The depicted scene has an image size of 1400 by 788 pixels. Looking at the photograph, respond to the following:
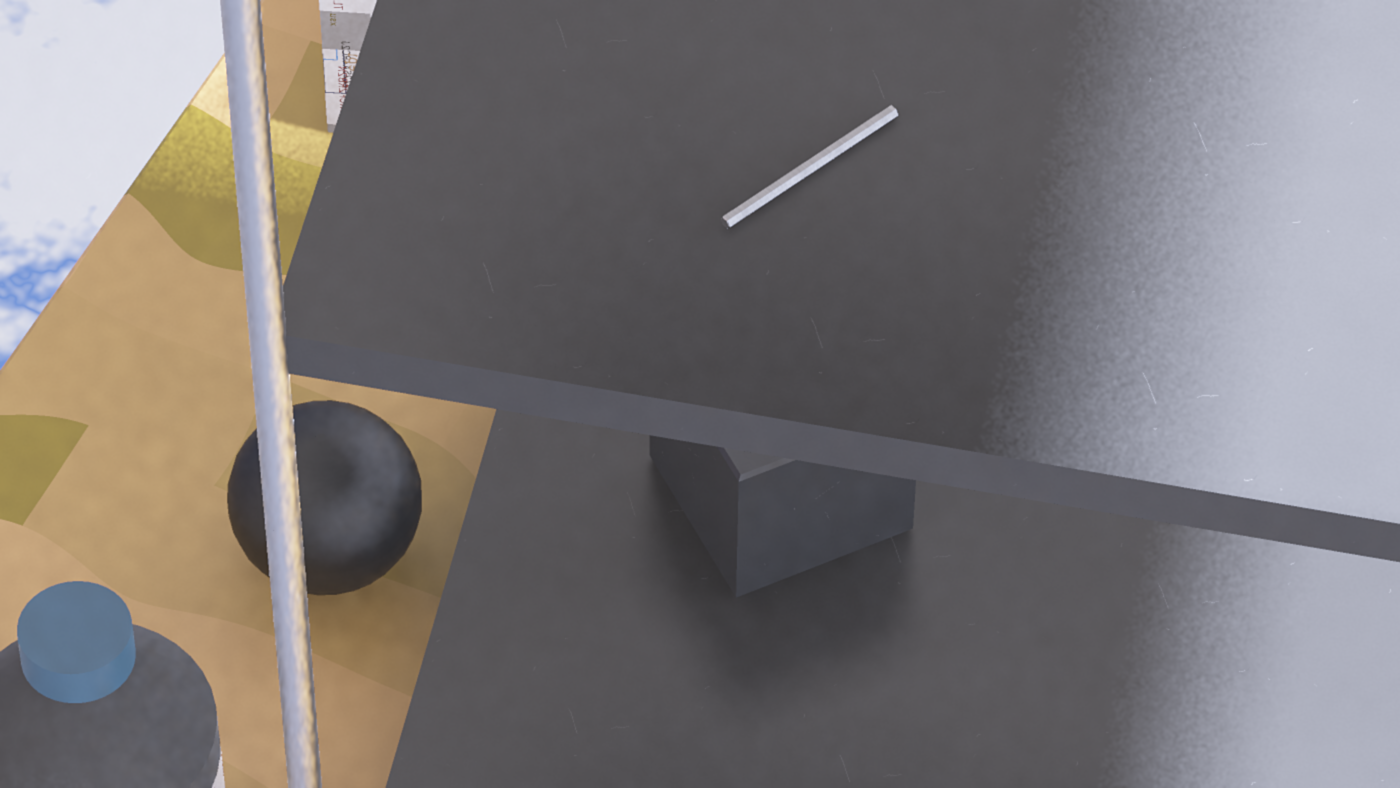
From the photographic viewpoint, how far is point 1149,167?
136.3 cm

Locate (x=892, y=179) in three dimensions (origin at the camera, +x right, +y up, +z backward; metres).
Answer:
(0.046, 0.051, -1.360)

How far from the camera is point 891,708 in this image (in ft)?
5.320

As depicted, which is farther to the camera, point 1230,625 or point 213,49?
point 213,49

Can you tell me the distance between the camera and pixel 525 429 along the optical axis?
168.3 centimetres

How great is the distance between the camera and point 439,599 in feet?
5.453

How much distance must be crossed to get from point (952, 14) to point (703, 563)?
0.303 m

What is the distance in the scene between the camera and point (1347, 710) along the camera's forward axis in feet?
5.323

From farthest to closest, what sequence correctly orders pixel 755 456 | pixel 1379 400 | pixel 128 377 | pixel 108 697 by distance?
pixel 128 377
pixel 755 456
pixel 108 697
pixel 1379 400

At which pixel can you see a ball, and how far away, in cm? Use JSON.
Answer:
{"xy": [336, 496], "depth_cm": 162.1}

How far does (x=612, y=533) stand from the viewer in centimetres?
165.9

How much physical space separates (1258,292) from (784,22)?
0.140 metres

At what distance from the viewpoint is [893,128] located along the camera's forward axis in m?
1.370

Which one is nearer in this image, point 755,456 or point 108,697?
point 108,697

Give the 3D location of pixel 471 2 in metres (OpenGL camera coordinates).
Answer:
(-0.056, 0.096, -1.394)

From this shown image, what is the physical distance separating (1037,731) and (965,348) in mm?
310

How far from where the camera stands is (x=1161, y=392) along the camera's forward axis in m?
1.320

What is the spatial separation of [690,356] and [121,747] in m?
0.242
